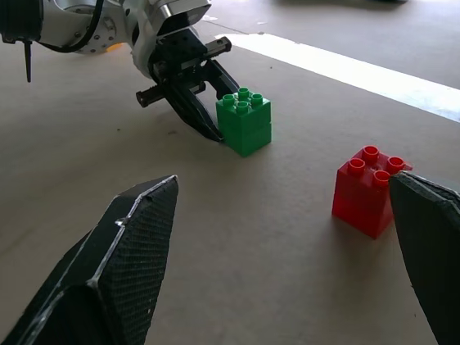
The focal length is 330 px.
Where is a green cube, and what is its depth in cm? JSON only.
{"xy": [242, 111], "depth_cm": 23.0}
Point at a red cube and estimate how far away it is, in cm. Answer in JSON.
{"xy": [361, 202], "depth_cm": 18.0}
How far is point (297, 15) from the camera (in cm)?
51.9
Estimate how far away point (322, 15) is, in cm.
51.0
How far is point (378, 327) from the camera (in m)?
0.14
